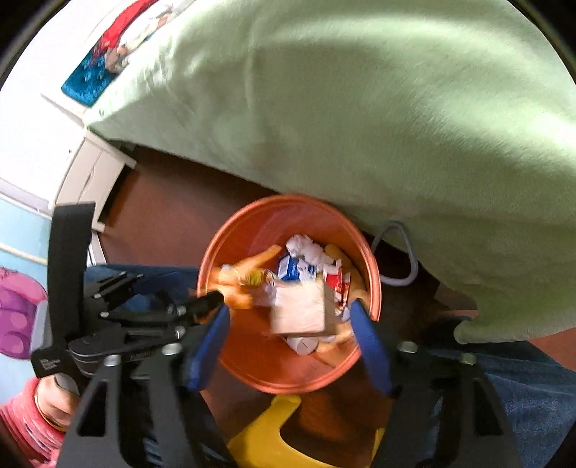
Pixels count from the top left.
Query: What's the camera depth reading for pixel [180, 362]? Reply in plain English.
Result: Looks like 6.4 centimeters.
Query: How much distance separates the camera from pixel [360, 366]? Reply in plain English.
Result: Maybe 42.6 centimeters.
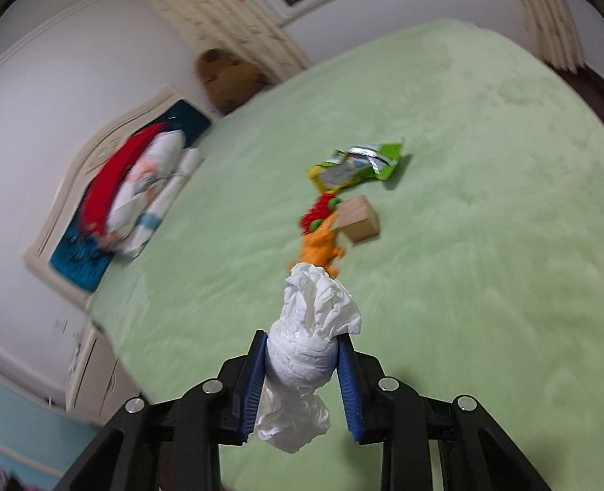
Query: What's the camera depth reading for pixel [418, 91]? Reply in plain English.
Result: Looks like 43.4 centimeters.
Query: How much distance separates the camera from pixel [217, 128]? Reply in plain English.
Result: Maybe 180.4 centimeters.
